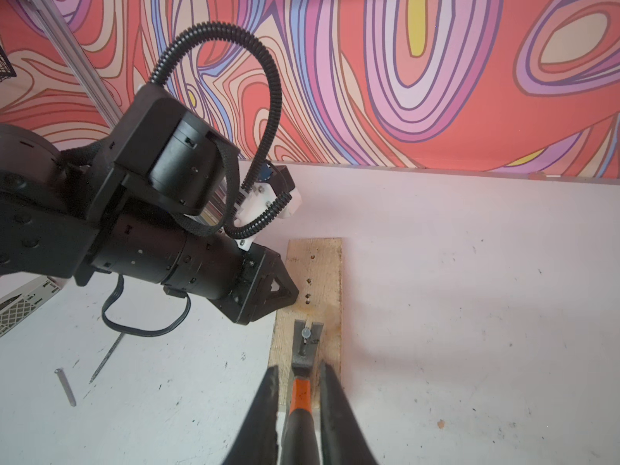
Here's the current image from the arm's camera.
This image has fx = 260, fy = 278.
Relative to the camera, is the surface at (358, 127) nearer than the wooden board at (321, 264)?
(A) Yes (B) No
(B) No
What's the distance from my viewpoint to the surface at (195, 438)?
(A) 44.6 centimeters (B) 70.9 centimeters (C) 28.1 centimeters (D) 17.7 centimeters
(C) 28.1 centimeters
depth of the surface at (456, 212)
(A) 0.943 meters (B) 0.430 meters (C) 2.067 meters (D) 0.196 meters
(B) 0.430 meters
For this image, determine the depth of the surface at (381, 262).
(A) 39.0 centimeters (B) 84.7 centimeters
(A) 39.0 centimeters
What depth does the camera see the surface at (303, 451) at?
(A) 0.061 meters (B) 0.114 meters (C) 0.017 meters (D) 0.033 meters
(A) 0.061 meters
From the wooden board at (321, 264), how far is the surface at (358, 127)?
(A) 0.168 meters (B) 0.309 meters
(B) 0.309 meters
